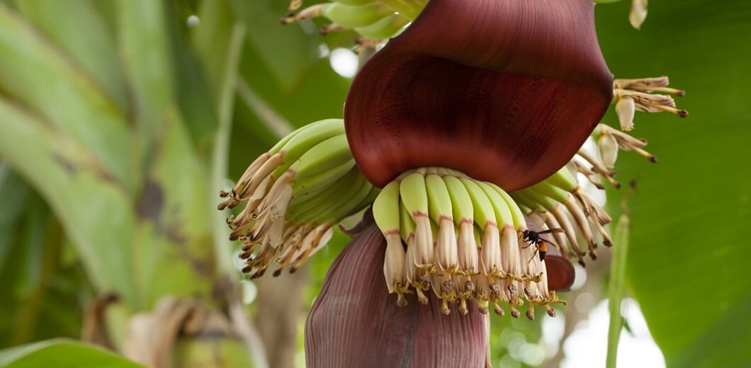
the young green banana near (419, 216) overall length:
8.5 centimeters.
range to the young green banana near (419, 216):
103.6 centimeters.
